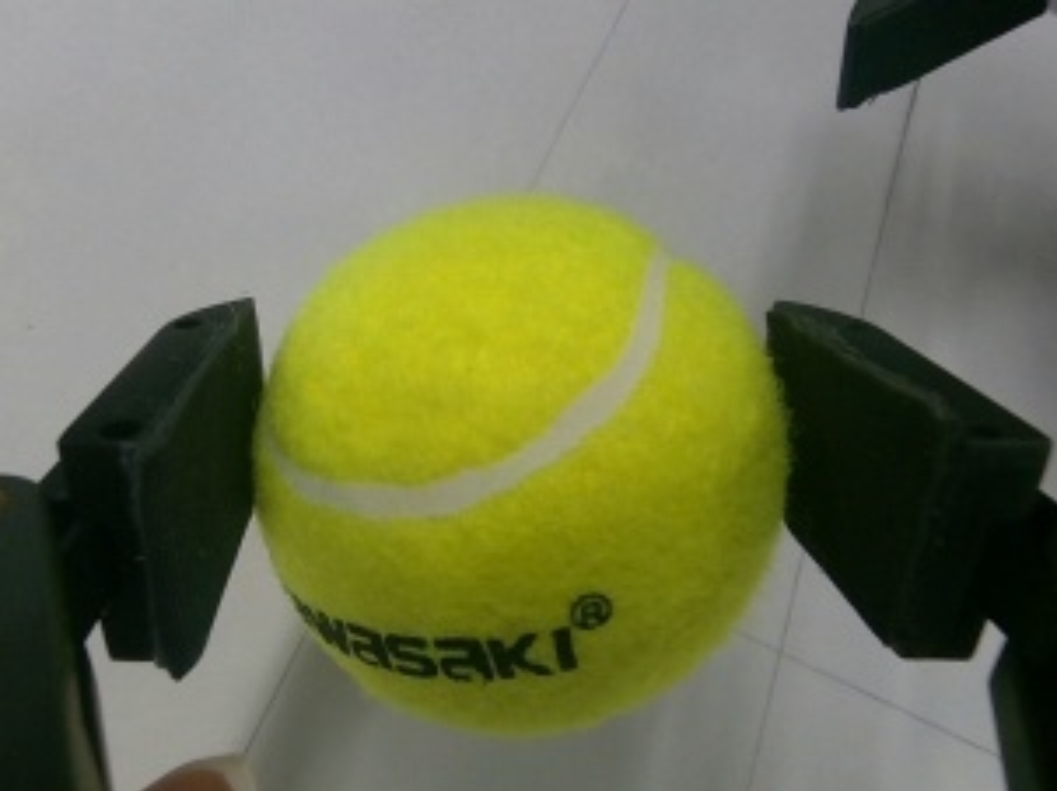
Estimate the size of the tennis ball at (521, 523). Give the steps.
Actual size ≈ 5.5 cm
Opposite edges: (521, 197), (521, 733)
Size in pixels = 733 - 197 = 536 px
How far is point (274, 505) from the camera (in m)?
0.078
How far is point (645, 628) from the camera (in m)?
0.069
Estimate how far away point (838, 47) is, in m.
0.244
